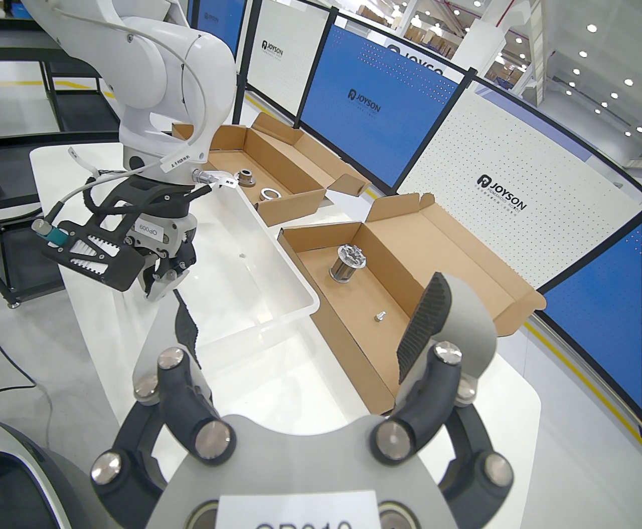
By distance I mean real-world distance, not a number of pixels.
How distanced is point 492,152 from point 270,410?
213.0cm

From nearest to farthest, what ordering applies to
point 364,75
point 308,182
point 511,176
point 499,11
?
point 308,182 → point 511,176 → point 364,75 → point 499,11

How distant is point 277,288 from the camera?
1.281 ft

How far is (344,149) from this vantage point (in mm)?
2398

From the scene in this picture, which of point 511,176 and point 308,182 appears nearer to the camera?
point 308,182

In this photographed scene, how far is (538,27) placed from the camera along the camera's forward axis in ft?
10.904

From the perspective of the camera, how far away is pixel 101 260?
180 millimetres

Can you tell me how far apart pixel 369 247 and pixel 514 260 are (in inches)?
70.32

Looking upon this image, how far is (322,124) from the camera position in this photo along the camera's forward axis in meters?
2.475

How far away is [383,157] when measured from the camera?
2.168m

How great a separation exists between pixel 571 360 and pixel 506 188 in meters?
1.381

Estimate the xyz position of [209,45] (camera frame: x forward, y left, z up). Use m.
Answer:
(0.185, 0.085, 0.173)

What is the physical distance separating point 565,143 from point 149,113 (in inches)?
86.75

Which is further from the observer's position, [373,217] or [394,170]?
[394,170]

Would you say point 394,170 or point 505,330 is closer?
point 505,330

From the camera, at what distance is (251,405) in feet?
0.908

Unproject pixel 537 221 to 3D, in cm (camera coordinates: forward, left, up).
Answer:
(158.4, -150.7, 26.9)

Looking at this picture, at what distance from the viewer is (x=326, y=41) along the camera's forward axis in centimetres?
217.5

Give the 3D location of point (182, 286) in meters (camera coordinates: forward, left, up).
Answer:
(0.343, 0.187, -0.037)

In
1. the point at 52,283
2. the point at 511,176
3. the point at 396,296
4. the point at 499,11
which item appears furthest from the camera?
the point at 499,11

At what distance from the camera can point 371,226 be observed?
1.723ft

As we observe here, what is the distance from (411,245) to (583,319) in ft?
6.233

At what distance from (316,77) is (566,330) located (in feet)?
9.769
